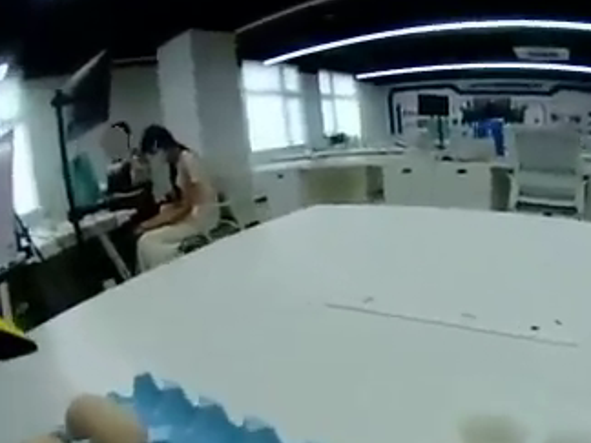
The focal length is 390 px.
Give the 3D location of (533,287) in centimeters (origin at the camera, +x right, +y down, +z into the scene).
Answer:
(30.4, 7.3, 42.0)

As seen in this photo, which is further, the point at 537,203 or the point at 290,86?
the point at 290,86

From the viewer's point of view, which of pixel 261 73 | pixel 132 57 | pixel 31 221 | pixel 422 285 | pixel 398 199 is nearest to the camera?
pixel 422 285

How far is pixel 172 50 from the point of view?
4090 mm

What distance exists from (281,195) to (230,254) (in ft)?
8.798

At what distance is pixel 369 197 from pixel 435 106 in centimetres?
240.7

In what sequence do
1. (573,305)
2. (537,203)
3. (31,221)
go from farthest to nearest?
(31,221) > (537,203) > (573,305)

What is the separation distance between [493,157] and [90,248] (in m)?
2.536

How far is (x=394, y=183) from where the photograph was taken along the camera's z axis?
2655mm

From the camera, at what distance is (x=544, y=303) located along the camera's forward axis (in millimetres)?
371

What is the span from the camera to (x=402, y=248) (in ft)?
2.126

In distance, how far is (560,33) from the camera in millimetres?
4224

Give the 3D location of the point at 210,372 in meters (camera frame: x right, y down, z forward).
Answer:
(-0.084, 0.140, 0.339)

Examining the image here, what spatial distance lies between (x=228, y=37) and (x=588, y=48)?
5.141m

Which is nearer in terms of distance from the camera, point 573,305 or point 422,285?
point 573,305

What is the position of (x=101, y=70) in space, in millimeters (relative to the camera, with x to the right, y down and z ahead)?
(-864, -711, 1460)

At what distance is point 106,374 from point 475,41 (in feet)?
22.030

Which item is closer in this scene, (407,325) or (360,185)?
(407,325)

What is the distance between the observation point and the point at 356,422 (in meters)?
0.243

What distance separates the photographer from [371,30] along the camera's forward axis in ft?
15.262

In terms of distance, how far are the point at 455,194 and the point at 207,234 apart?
159.8cm

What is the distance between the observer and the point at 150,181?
2504 mm

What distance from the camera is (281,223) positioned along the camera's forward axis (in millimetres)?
1008
